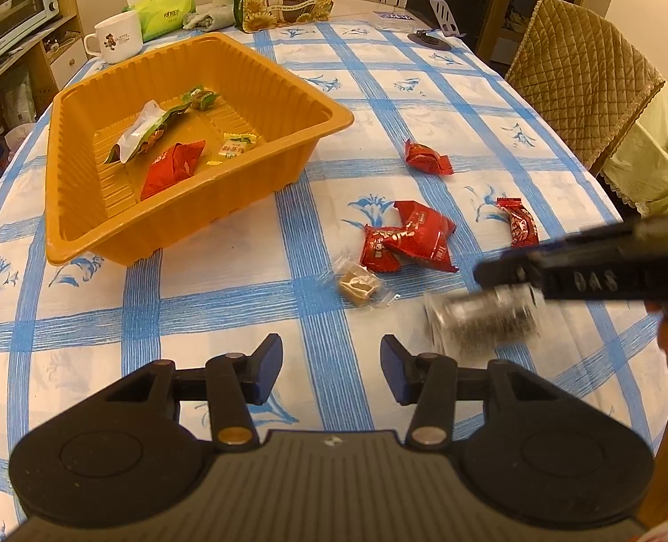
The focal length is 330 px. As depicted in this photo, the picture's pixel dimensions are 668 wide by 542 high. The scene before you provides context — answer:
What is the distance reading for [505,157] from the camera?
31.3cm

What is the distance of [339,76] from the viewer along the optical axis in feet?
1.22

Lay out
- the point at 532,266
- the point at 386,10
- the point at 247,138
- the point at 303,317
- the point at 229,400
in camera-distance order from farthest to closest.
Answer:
the point at 386,10
the point at 247,138
the point at 303,317
the point at 532,266
the point at 229,400

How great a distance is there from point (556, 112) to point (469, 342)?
33.73 inches

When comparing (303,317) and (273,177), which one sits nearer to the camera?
(303,317)

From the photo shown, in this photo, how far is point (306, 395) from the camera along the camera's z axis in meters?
0.17

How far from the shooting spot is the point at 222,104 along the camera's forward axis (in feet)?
1.04

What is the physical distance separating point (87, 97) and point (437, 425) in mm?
415

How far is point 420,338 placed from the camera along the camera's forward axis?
200 millimetres

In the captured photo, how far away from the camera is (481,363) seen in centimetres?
19.2

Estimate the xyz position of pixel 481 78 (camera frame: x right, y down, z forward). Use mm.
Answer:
(236, -305, 426)

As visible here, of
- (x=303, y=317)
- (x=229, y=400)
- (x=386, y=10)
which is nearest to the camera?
(x=229, y=400)

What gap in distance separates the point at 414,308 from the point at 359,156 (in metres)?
0.15

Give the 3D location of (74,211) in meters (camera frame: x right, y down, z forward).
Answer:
(-0.174, -0.038, 0.169)

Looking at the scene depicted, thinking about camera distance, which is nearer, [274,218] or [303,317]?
[303,317]

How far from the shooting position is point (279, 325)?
7.71 inches

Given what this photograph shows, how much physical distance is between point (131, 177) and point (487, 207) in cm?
32.0

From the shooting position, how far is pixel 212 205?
0.21 m

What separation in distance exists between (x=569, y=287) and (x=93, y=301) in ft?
0.94

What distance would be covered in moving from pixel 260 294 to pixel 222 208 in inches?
2.71

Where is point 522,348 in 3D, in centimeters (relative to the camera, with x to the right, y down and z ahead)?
(13.1, 5.5, 19.9)

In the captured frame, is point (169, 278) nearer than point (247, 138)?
Yes

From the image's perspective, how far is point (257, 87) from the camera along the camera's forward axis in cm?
26.8
